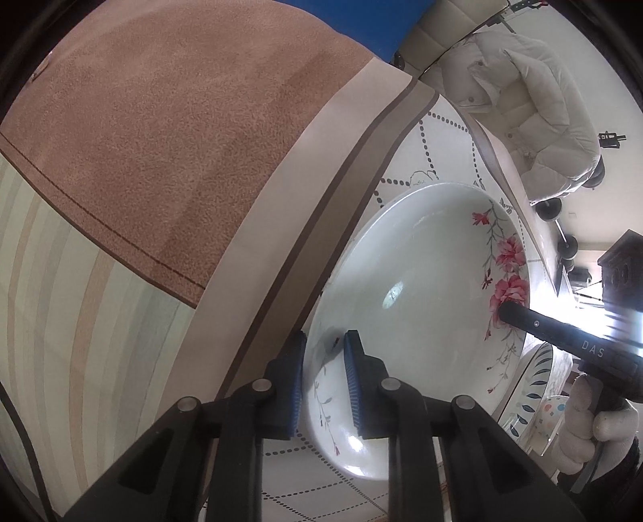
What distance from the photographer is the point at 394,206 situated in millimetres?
113

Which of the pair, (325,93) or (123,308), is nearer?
(123,308)

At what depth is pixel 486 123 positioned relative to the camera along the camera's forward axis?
20.76 inches

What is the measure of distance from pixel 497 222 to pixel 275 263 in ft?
0.534

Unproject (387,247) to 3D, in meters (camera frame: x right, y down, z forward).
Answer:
(0.036, -0.014, 0.133)

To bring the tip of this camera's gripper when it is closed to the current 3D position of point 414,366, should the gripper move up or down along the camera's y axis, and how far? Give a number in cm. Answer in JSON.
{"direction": "down", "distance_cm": 3.3}

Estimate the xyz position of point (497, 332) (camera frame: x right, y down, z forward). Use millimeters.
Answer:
(156, 53, 175)

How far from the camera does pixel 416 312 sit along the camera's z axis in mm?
158

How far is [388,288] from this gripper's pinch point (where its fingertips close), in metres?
0.049

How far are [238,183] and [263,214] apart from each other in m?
0.022

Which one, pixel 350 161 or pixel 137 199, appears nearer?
pixel 137 199

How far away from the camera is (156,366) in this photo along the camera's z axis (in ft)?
0.358

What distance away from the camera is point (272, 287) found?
0.424 ft

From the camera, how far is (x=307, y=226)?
0.133 meters

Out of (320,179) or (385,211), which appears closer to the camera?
(385,211)

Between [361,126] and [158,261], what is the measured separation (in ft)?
0.474

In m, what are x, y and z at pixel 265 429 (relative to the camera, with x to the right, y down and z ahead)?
(-0.018, 0.048, 0.064)

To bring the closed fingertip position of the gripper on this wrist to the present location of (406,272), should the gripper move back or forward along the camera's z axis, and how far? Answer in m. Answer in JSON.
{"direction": "forward", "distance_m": 0.019}

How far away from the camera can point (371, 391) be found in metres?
0.076

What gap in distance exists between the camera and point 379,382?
0.078 m

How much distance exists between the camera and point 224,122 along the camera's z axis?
11.1cm

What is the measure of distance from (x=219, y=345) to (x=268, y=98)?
0.146 m

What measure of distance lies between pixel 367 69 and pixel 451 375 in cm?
24.5

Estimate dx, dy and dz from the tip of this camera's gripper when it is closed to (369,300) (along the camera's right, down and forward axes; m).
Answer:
(0.027, -0.019, 0.009)

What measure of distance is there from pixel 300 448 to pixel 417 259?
0.155 metres
